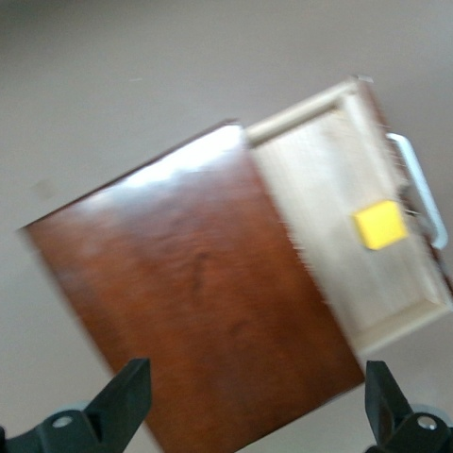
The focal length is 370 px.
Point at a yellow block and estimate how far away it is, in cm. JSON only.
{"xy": [380, 226], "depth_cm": 46.2}
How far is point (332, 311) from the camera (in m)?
0.421
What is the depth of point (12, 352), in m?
0.605
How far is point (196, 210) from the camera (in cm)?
39.6
